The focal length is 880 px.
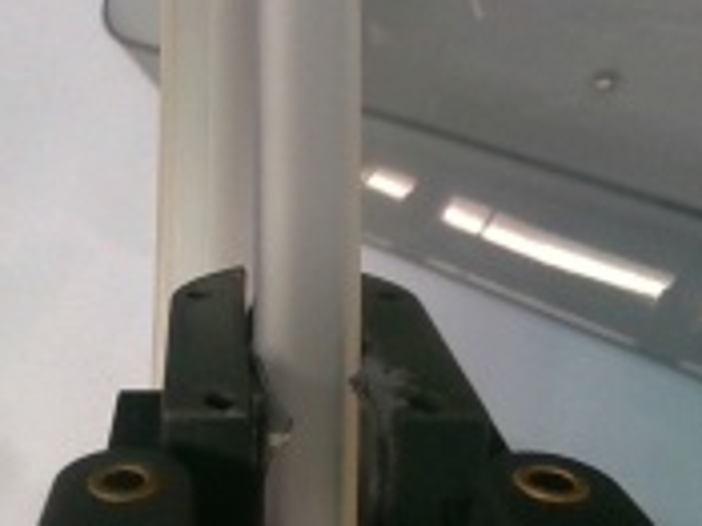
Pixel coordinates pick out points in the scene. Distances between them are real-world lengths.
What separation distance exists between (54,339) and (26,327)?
0.017 metres

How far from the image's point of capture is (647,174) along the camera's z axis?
289 millimetres

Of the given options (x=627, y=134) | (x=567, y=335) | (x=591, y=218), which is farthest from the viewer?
(x=627, y=134)

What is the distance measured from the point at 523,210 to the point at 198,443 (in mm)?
154

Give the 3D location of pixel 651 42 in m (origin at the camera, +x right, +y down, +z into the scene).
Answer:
(0.096, -0.072, 0.310)

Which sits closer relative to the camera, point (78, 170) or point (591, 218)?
point (591, 218)

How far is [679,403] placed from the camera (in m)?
0.254

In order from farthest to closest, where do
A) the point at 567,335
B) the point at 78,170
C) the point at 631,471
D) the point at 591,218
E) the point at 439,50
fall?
the point at 78,170 → the point at 439,50 → the point at 567,335 → the point at 631,471 → the point at 591,218

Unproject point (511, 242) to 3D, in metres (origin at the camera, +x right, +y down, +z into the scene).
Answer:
(0.041, -0.005, 0.244)

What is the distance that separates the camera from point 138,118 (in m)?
0.375

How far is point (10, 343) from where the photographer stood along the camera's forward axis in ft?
1.121

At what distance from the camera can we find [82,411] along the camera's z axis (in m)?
0.316

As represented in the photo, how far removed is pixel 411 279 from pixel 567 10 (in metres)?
0.113

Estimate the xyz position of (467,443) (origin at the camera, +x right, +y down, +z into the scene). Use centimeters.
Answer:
(1.0, 1.6, 7.7)

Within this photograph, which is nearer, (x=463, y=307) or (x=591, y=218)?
(x=591, y=218)

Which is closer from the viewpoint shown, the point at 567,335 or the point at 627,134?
the point at 567,335

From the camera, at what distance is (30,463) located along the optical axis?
312mm

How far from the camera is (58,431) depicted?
0.315m

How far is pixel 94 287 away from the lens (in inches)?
13.43

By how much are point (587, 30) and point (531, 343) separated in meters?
0.116

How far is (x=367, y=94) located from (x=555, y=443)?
15.0cm

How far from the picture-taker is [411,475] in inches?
3.02

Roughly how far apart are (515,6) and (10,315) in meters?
0.231
